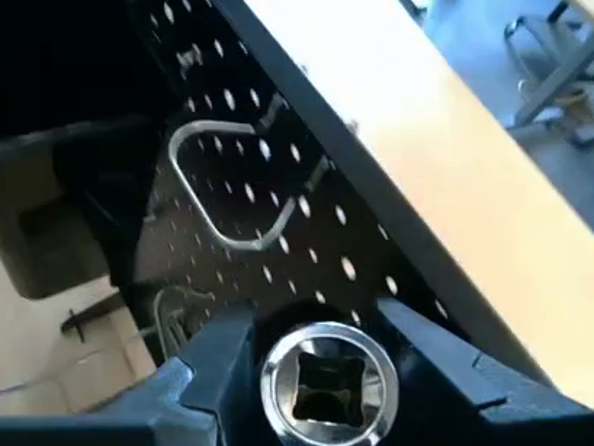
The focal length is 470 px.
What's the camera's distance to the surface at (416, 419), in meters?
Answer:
0.08 m
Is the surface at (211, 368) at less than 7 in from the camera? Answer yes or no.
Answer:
yes
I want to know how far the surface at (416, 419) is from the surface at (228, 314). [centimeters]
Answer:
4 cm
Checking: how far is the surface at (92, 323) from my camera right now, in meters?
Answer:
0.49 m
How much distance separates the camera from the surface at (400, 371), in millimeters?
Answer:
82 mm
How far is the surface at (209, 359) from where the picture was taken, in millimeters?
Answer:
72 mm
